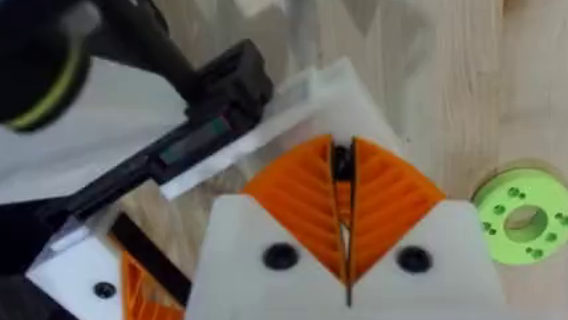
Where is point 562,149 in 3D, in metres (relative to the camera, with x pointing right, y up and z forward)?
(0.234, 0.008, 0.387)

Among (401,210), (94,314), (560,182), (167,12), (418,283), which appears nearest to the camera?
(418,283)

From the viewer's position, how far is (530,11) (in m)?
0.339

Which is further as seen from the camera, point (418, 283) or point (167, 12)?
point (167, 12)

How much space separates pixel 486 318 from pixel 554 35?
313mm

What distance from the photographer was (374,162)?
17.7 centimetres

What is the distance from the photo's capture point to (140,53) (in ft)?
0.573

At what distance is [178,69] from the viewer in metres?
0.186

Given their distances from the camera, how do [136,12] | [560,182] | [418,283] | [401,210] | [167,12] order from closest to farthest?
[418,283]
[401,210]
[136,12]
[167,12]
[560,182]

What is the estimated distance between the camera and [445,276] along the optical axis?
0.432 feet

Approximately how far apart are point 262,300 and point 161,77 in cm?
8.9

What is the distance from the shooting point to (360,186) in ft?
0.561

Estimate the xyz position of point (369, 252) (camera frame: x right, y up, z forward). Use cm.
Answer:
(2.6, -2.8, 14.6)

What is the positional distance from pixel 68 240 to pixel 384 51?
24.6 centimetres

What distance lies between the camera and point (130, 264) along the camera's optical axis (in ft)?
0.788

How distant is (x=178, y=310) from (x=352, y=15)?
228mm

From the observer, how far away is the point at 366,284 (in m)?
0.132

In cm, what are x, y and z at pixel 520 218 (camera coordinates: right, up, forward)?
(21.0, -5.2, 41.5)

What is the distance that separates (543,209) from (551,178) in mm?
28

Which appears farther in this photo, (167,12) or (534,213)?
(534,213)

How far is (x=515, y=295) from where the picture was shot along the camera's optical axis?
1.497ft

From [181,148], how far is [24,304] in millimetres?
1907

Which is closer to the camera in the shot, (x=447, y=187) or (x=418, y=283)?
(x=418, y=283)
